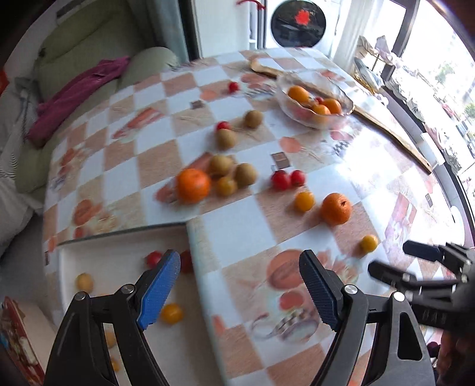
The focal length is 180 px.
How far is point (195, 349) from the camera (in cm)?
14.1
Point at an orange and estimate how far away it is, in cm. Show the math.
Position in the image: (193, 183)
Endpoints: (193, 168), (193, 203)
Span in pixels = 203 − 168 = 35 px
Real span ≈ 3.7 cm
Depth = focal length × real span / span in pixels = 180 × 3.7 / 35 = 19.0 cm
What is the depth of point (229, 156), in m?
0.231
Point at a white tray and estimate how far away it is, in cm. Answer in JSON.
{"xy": [182, 350], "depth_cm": 13.9}
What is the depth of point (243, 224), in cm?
19.7
